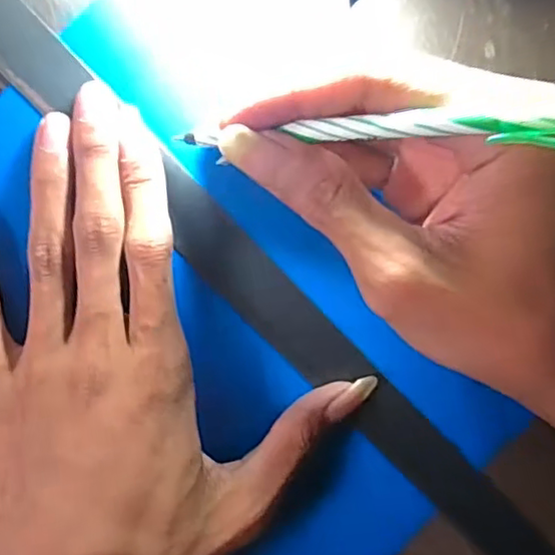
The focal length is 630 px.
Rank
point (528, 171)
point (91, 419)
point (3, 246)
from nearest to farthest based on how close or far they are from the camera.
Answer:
point (528, 171), point (91, 419), point (3, 246)

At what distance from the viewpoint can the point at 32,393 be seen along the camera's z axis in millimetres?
209

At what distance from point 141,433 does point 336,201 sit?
0.10 metres

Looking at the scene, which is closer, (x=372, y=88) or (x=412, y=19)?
(x=372, y=88)

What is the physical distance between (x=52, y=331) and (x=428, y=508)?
0.17m

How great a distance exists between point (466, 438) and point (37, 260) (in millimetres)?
183

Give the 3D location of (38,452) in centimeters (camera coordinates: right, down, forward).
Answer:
(-8.2, 6.0, 20.2)

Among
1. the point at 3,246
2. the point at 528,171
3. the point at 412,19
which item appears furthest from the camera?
the point at 412,19

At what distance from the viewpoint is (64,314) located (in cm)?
21.5

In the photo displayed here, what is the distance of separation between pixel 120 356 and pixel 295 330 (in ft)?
0.23

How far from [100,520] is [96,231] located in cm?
9.6

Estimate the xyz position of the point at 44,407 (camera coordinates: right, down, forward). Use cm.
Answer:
(-8.1, 4.5, 20.7)

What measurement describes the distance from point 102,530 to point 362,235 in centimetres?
12.4

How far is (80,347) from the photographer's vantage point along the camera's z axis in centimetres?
21.1

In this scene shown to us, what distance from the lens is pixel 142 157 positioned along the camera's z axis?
0.23m

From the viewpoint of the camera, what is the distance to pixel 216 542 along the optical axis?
8.28 inches

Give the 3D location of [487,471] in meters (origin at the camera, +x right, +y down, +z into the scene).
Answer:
(0.086, 0.082, 0.269)

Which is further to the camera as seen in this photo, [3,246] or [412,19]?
[412,19]

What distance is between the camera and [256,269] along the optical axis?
245 millimetres

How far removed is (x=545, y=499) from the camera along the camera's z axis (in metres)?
0.27

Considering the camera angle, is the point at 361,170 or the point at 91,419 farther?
the point at 361,170

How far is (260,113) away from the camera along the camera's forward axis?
195mm

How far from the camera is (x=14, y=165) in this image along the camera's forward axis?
0.23 m
